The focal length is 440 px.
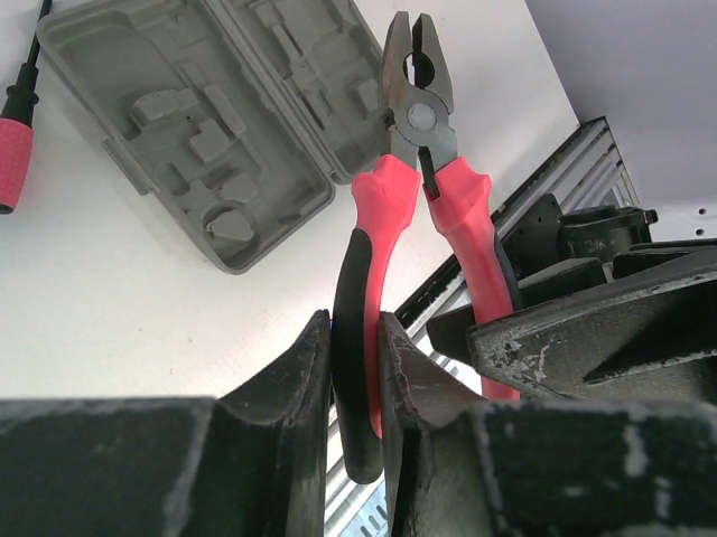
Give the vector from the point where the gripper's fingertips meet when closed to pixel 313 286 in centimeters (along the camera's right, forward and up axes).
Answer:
(-4.0, 23.1, 0.3)

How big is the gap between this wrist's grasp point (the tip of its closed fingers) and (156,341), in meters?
0.218

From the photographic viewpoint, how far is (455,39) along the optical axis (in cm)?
50.7

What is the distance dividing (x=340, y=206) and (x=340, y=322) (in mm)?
280

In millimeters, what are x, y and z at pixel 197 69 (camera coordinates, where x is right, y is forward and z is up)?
(-126, 332, 153)

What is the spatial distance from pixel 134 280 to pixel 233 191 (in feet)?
0.312

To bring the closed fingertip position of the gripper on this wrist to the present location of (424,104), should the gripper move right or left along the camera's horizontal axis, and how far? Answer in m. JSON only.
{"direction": "right", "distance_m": 0.024}

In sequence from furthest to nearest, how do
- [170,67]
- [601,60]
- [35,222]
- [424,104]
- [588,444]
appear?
[601,60]
[170,67]
[35,222]
[424,104]
[588,444]

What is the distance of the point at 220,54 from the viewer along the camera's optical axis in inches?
13.53

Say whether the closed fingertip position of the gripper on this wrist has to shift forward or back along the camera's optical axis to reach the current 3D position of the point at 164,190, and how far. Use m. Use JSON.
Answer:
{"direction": "forward", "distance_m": 0.153}

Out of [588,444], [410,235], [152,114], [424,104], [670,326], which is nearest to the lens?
[588,444]

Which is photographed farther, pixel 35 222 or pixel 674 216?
pixel 674 216

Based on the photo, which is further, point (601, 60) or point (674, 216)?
point (674, 216)

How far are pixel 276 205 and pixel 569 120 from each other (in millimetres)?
487

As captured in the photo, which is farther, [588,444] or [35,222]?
[35,222]

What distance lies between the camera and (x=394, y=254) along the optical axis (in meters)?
0.433

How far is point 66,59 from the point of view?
28.7 cm

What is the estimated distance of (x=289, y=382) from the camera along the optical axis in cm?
8.7

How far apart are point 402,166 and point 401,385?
0.082 meters

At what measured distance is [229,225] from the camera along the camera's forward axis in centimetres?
33.1

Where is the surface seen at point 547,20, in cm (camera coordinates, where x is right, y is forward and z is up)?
(27.3, 63.4, 36.6)

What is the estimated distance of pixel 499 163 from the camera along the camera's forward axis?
532 mm

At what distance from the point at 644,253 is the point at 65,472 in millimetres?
178

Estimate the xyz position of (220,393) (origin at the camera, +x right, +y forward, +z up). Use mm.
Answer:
(-108, 330, -94)

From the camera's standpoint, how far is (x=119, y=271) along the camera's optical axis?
0.299 metres

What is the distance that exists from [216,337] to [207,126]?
15.9 cm

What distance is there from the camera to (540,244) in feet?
1.601
